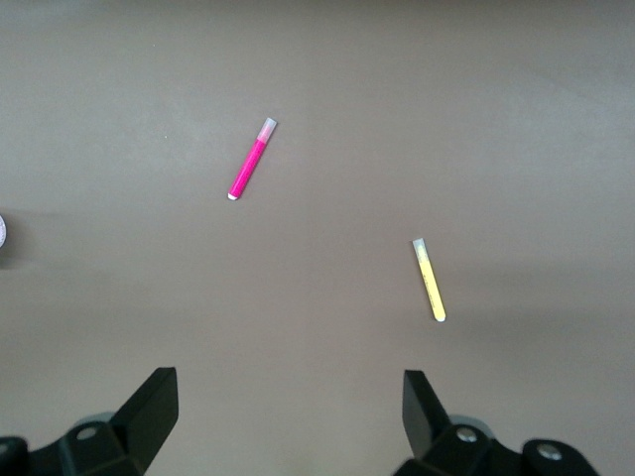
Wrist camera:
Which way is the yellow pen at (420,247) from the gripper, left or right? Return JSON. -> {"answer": "right"}
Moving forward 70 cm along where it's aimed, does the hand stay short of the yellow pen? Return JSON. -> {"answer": false}
